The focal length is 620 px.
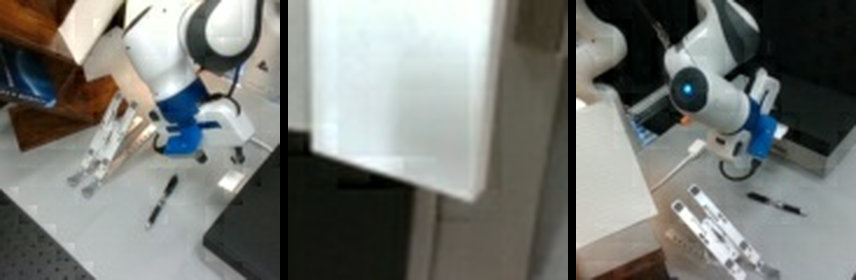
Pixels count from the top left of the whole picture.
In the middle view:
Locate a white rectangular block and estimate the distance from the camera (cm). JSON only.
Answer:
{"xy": [405, 26], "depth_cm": 8.8}

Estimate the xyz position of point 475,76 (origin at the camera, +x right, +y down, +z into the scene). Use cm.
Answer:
(0.7, -0.9, 8.5)

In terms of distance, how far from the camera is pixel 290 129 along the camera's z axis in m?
0.116

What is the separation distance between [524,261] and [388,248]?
0.076 meters

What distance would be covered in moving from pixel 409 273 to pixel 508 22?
70 mm

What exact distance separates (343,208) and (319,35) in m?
0.050

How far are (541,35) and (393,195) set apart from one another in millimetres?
54

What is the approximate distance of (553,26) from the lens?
152 millimetres

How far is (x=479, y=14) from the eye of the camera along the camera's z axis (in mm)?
82

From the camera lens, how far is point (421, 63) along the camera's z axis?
0.089m

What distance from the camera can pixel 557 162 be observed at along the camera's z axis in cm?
21.2

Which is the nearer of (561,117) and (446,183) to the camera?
(446,183)

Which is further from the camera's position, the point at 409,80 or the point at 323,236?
the point at 323,236

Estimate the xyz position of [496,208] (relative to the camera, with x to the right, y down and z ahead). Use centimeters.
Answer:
(2.0, 2.0, 18.7)

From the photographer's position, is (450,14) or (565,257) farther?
(565,257)

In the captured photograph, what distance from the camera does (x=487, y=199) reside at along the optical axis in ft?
0.597

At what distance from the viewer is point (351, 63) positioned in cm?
9.5

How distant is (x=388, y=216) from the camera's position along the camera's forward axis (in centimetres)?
14.9
